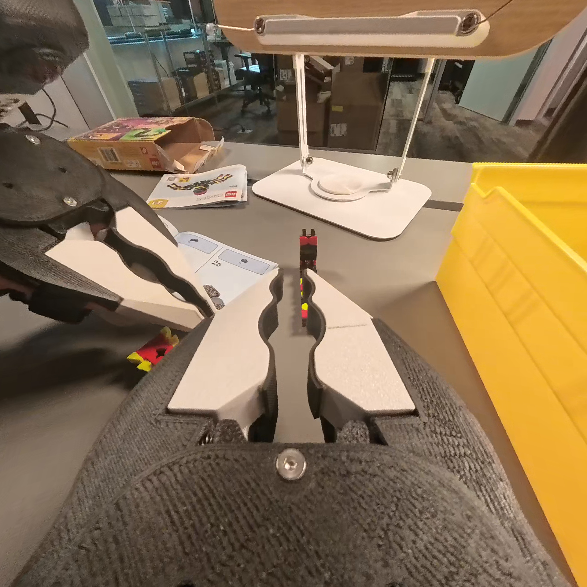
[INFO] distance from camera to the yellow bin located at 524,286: 13 centimeters.
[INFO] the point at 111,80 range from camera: 264 centimeters.
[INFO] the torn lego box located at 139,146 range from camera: 38 centimeters.
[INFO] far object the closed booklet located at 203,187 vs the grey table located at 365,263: The closed booklet.
